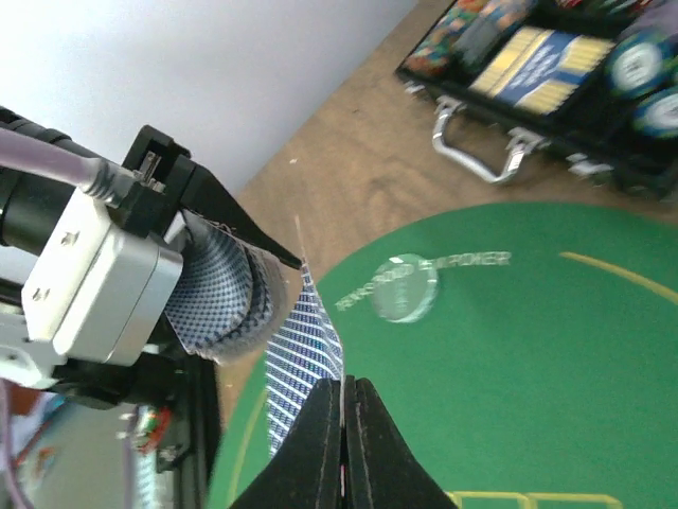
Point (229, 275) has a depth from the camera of 174 mm.
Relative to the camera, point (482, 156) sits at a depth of 365 mm.
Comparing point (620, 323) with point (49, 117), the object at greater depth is point (49, 117).
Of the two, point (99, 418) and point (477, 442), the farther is point (99, 418).
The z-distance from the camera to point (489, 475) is 254 mm.
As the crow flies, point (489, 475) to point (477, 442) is 20 mm.
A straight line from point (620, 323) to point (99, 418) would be 706 mm long.
